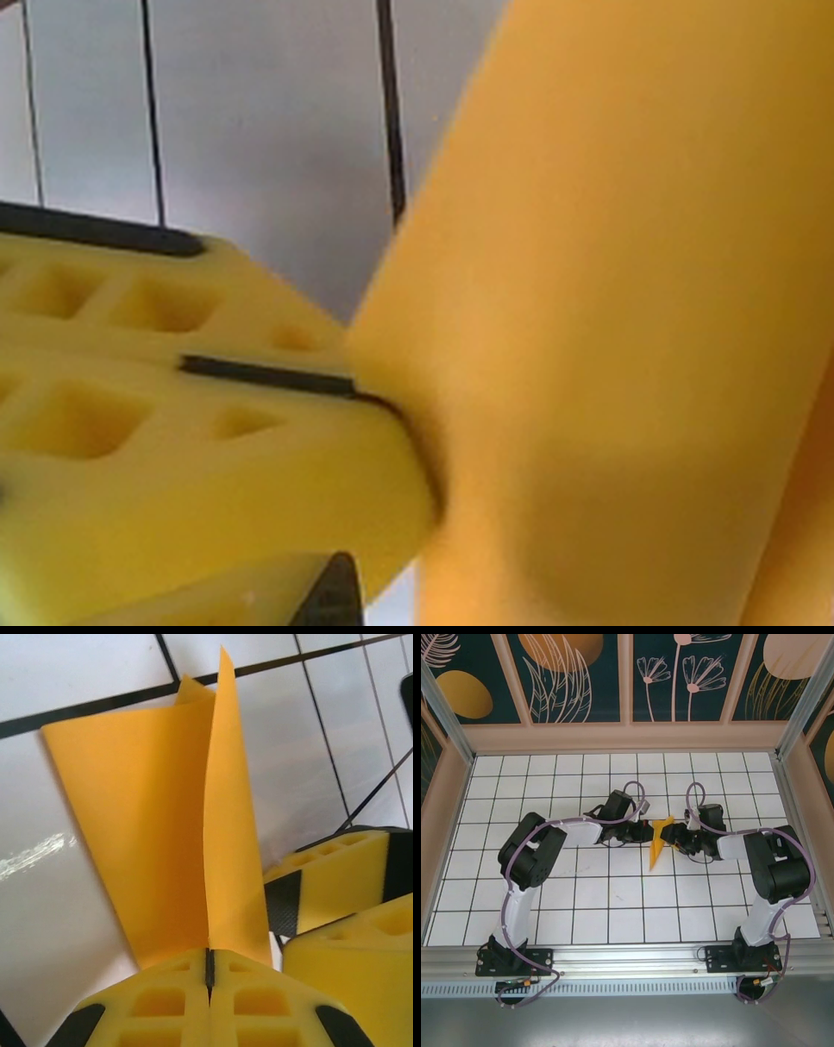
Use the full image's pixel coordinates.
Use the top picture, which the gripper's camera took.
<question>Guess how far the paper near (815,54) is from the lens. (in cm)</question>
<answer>7.5 cm</answer>
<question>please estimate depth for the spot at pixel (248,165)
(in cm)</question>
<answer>20.7 cm</answer>
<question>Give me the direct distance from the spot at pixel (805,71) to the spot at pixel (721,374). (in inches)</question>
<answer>0.9 in</answer>
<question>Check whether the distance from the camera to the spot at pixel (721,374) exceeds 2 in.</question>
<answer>yep</answer>
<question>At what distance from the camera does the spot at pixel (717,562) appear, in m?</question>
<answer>0.092 m</answer>
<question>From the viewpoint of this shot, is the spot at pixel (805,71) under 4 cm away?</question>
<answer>nope</answer>
